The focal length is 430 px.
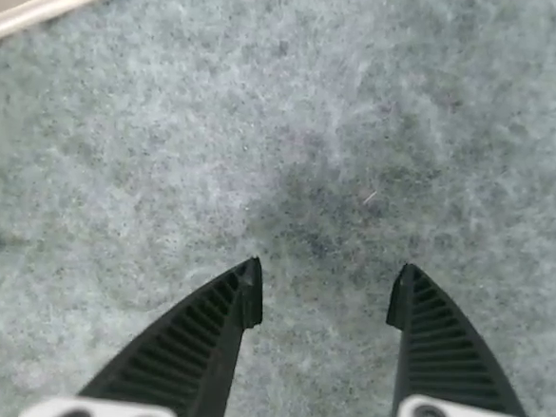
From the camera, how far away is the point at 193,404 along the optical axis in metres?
0.08

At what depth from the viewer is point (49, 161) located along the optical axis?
146mm

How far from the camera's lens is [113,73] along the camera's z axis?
144 mm

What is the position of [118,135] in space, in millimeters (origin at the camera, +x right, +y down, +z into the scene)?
(-53, -24, 144)

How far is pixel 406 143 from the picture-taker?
0.443 ft

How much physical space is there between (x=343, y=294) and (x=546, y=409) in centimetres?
7.4

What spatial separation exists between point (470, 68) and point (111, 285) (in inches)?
5.33

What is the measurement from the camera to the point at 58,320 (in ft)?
0.48

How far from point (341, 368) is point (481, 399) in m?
0.06

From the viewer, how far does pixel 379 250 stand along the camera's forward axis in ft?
0.45

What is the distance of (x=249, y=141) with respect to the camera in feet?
0.46

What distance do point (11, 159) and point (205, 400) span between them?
111mm

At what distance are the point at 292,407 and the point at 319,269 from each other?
4.6cm

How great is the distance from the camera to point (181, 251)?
0.469 feet

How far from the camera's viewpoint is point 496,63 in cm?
13.2

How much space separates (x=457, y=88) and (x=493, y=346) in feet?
0.27

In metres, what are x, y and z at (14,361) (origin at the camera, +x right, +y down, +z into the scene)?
(-0.089, 0.052, 0.148)

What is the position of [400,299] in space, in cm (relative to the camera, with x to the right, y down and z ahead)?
(3.2, 2.4, 11.3)
